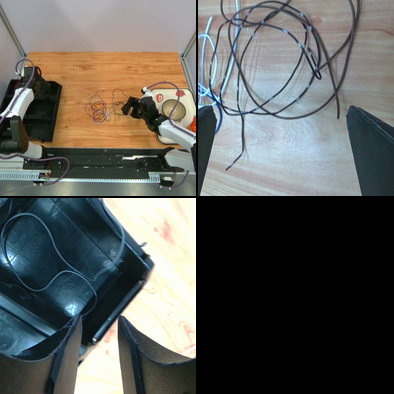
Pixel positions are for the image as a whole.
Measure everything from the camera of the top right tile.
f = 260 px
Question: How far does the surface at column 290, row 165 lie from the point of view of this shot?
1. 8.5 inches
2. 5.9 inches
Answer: 1

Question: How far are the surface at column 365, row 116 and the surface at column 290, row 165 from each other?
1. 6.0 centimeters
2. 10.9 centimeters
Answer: 2

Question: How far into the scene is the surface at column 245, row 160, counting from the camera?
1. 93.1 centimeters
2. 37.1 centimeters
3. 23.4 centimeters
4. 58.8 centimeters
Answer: 3

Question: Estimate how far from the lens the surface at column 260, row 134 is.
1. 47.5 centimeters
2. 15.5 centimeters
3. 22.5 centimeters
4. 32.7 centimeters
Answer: 3

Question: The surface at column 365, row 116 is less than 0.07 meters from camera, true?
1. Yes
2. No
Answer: 2

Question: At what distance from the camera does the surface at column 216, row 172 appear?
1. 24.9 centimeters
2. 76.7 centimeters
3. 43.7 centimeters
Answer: 1

